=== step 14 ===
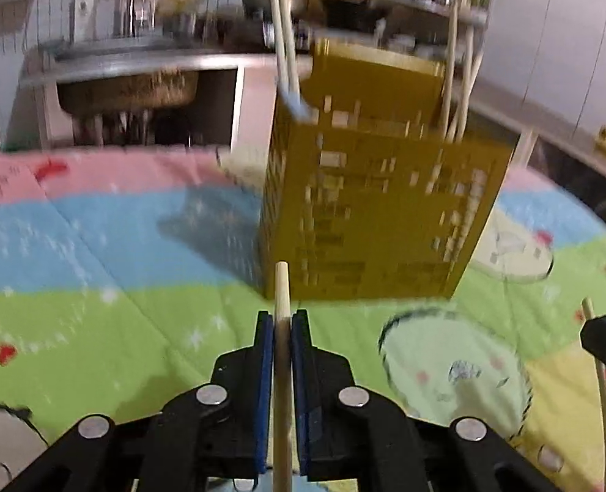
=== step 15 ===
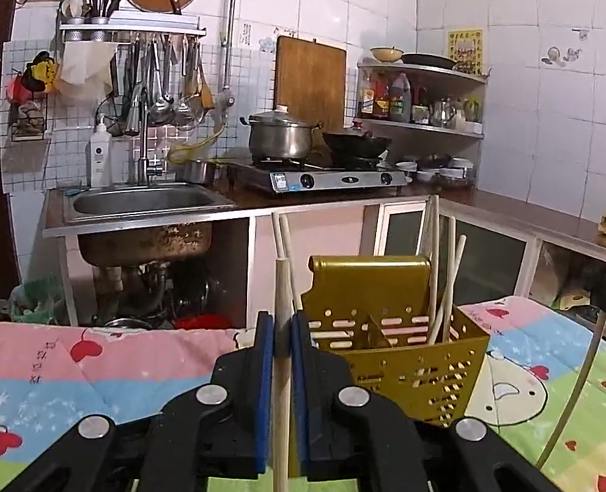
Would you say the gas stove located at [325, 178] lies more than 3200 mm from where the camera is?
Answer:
No
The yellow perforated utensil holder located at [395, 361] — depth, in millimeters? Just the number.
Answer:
245
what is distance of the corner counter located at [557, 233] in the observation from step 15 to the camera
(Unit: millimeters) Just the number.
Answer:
1208
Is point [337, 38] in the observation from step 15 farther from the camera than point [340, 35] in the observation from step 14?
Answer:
Yes
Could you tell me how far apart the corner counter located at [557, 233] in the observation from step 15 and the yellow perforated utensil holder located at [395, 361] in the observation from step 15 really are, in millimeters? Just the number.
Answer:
1331
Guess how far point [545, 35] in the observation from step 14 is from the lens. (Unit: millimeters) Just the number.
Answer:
1406
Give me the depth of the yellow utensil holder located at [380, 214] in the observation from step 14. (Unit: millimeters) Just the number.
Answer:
228
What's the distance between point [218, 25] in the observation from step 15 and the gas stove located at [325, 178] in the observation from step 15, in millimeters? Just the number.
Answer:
836
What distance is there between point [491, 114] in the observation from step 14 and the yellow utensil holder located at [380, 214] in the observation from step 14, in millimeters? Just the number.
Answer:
1377
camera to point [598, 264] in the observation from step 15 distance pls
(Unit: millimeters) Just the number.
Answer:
1348
